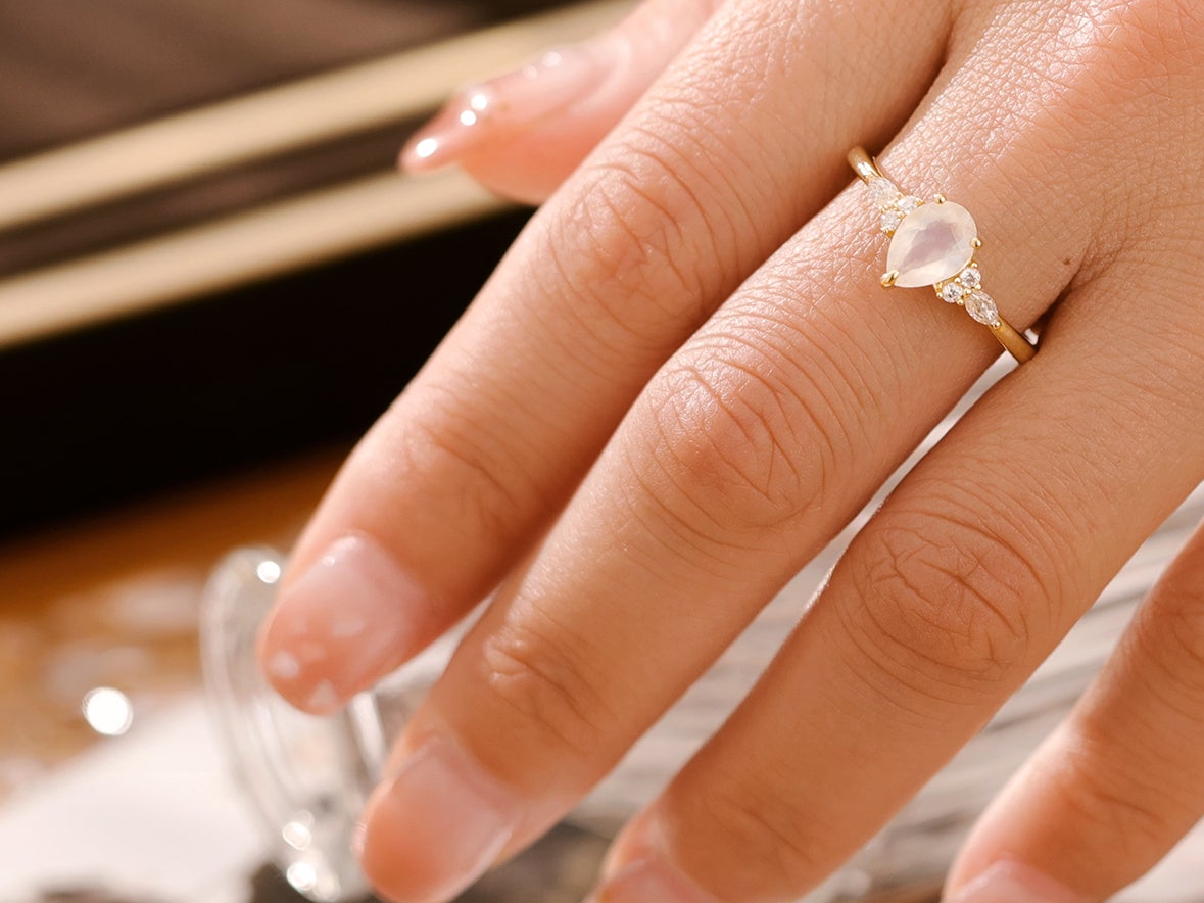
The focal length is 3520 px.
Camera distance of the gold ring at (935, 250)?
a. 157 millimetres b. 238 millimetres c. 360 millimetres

b

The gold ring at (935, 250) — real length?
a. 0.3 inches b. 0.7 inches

b

